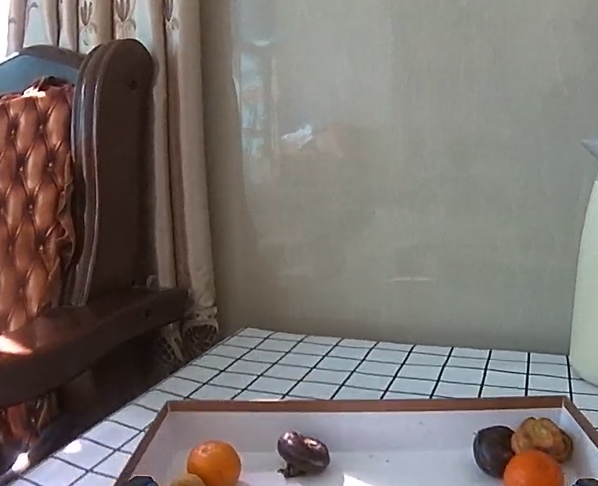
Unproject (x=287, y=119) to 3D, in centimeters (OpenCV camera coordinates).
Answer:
(-1.7, -16.5, 80.5)

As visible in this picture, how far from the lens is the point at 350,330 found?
80.9cm

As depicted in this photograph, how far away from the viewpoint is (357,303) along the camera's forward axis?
2.626ft

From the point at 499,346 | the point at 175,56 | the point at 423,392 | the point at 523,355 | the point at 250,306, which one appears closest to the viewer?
the point at 423,392

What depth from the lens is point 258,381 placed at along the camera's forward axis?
63.6 centimetres

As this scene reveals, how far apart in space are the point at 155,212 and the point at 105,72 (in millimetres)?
207

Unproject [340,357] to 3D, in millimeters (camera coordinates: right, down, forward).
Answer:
(48, 133, 704)

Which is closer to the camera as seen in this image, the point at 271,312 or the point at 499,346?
the point at 499,346

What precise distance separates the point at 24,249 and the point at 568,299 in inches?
26.69

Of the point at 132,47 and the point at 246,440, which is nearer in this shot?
the point at 246,440

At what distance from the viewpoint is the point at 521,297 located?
716mm

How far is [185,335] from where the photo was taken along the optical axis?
852mm

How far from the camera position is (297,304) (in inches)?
32.88

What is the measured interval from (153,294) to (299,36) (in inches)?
15.04

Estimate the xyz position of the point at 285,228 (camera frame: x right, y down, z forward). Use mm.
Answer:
(-18, -19, 827)

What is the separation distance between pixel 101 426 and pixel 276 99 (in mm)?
477

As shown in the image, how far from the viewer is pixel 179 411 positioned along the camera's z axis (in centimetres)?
47.6

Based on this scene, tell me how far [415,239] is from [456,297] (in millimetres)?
89

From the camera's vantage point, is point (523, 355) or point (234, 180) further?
point (234, 180)

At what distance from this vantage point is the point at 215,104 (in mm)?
842

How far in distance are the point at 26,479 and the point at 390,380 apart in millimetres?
377

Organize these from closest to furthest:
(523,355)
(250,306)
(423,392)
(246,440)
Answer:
(246,440), (423,392), (523,355), (250,306)

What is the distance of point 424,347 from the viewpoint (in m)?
0.726
